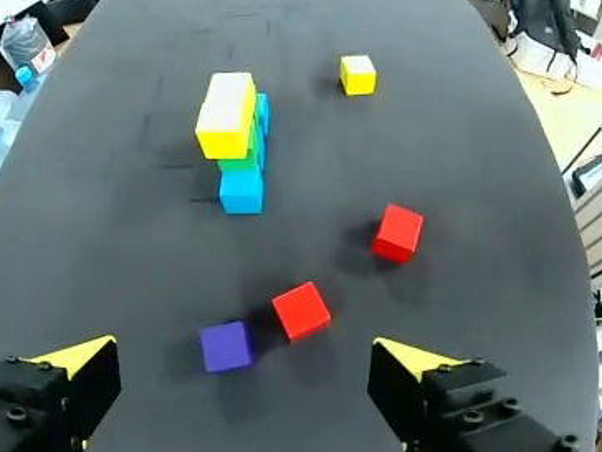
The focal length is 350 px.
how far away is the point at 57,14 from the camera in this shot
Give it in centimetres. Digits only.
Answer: 167.7
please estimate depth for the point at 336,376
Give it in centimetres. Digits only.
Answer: 23.6
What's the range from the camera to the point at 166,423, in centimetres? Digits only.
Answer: 21.7
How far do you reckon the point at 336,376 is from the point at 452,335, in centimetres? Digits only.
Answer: 9.7
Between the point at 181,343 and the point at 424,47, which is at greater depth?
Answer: point at 424,47
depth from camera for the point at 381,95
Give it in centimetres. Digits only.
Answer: 35.3
